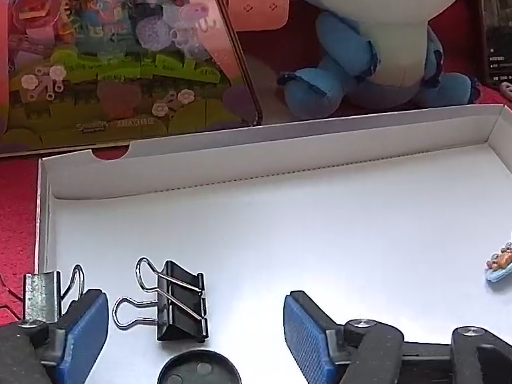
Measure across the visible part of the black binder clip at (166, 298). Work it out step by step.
True span ≈ 3.2 cm
Opposite edges: (156, 334), (177, 264)
Span in the image = √((177 − 156)² + (334 − 264)²) = 73 px
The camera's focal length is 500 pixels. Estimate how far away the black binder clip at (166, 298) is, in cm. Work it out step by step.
Distance from the camera = focal length × true span ÷ span in the image = 500 × 3.2 ÷ 73 = 21.9 cm
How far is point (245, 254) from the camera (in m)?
0.241
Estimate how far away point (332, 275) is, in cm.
23.3
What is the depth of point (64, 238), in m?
0.243
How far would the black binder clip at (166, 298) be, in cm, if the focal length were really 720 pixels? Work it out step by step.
Distance from the camera = focal length × true span ÷ span in the image = 720 × 3.2 ÷ 73 = 31.6 cm
